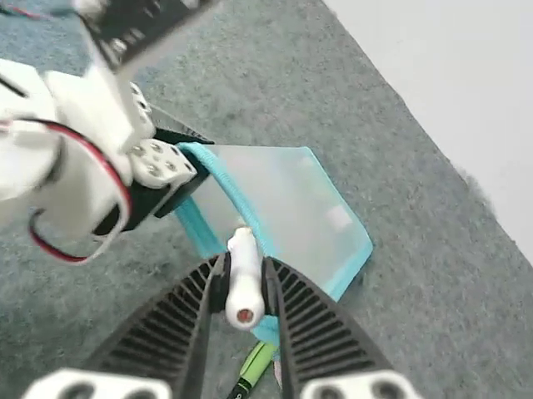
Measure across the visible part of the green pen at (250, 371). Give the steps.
Physical size ≈ 1.7 cm
Edges: (241, 365), (260, 378)
Size in pixels = √((260 − 241)² + (378 − 365)²) = 23 px
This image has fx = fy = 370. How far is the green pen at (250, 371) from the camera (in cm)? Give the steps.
Depth = focal length × physical size / size in pixels = 370 × 1.7 / 23 = 27.3 cm
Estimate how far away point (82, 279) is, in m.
0.277
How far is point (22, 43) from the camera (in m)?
0.353
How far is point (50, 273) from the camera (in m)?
0.272
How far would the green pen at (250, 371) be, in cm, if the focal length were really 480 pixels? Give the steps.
Depth = focal length × physical size / size in pixels = 480 × 1.7 / 23 = 35.5 cm
